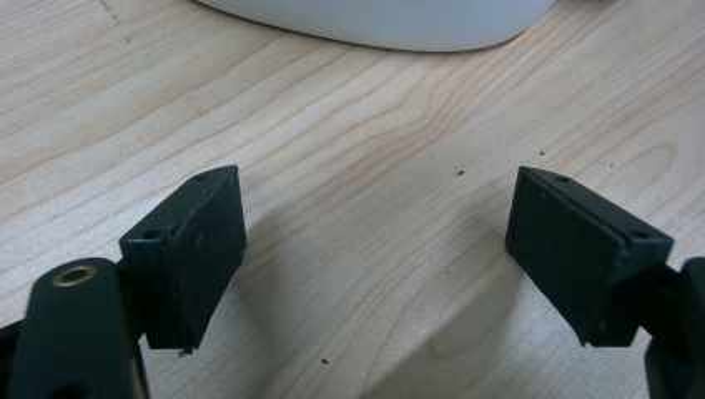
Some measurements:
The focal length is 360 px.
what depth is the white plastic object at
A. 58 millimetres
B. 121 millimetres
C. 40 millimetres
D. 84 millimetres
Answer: B
